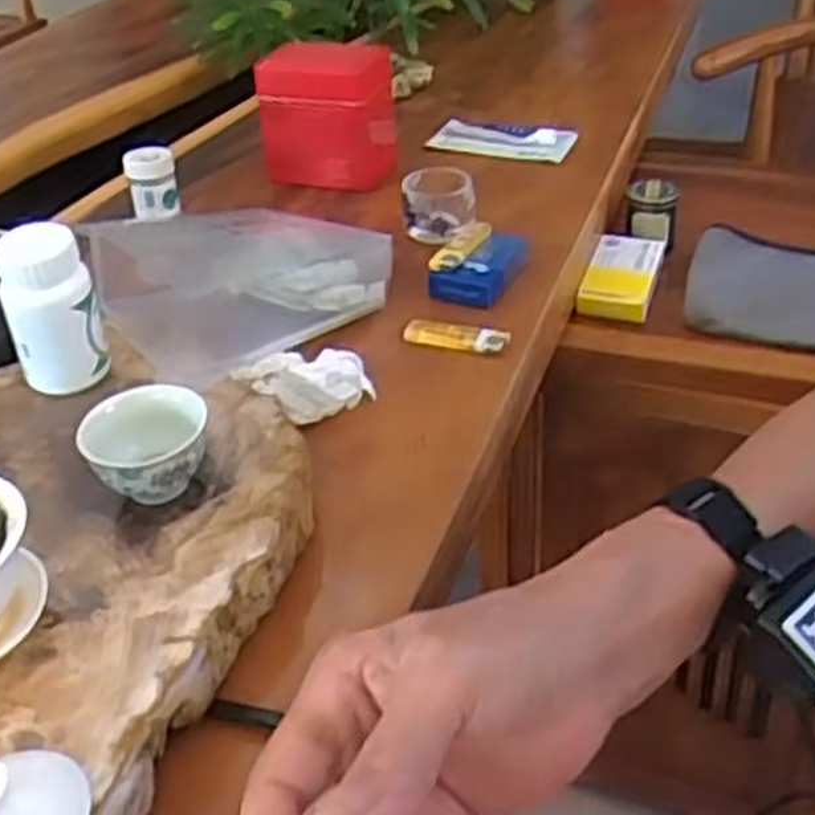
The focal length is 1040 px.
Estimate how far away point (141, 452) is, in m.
0.584
